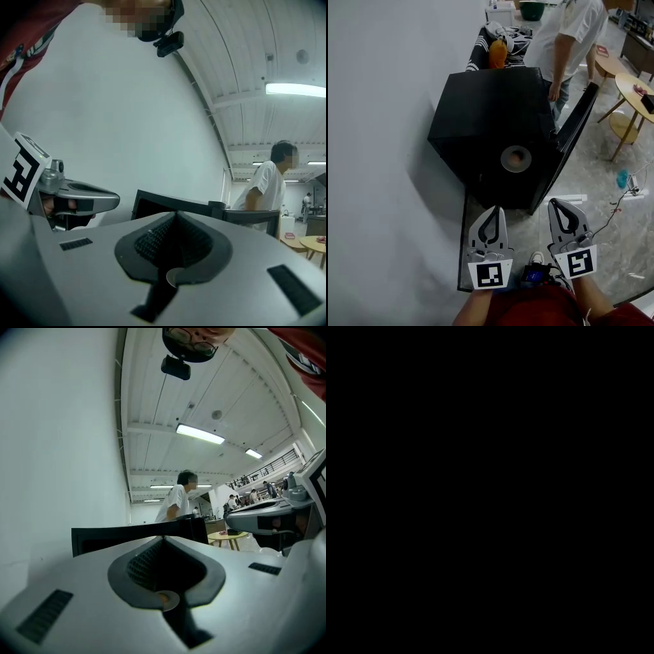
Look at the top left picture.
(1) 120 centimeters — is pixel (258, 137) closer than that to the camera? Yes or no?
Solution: no
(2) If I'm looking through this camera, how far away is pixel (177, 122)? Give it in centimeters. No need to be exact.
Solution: 126
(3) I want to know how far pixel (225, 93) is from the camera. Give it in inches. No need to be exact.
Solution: 63
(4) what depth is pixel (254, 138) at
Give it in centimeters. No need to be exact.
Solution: 253
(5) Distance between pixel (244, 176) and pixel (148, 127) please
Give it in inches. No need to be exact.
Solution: 230
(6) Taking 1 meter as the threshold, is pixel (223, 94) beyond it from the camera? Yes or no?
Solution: yes
